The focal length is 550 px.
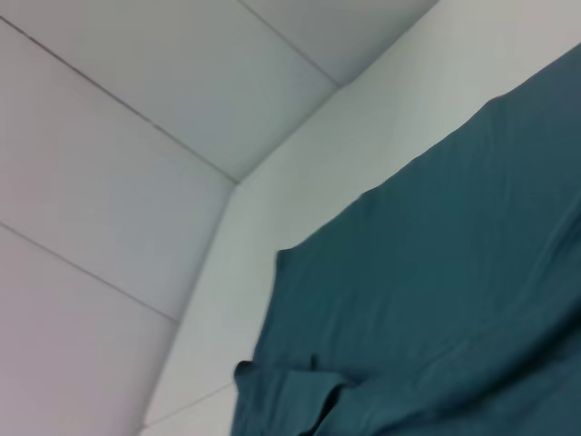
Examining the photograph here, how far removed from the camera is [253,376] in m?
0.66

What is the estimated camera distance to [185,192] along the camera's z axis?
4.002 ft

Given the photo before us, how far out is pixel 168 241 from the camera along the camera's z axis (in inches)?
45.55

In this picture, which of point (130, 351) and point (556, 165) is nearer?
point (556, 165)

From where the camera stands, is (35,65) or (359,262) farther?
(35,65)

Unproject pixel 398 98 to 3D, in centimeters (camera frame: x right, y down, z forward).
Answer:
(14.7, -17.5, 79.1)

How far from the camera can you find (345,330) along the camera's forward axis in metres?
0.56

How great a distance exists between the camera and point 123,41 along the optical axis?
105.4 cm

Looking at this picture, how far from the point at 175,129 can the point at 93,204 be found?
0.808 feet

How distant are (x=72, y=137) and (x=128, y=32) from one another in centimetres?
23.7

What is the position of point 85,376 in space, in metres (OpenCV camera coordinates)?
(-0.361, 0.269, 0.957)

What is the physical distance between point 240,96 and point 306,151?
201 millimetres

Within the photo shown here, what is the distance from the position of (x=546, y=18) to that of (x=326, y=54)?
18.41 inches

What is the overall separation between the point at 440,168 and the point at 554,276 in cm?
23.3

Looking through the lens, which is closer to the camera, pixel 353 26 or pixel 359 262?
pixel 359 262

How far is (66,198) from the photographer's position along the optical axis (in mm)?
1053

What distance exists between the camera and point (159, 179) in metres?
1.19

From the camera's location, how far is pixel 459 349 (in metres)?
0.40

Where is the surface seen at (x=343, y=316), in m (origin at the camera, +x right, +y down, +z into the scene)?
(0.051, 0.101, 0.579)

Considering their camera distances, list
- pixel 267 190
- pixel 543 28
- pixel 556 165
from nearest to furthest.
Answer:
pixel 556 165
pixel 543 28
pixel 267 190

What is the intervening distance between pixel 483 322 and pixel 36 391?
0.77 metres

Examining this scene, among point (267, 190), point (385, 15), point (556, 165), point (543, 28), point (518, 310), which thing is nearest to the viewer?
point (518, 310)

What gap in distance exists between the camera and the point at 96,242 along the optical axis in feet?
3.48
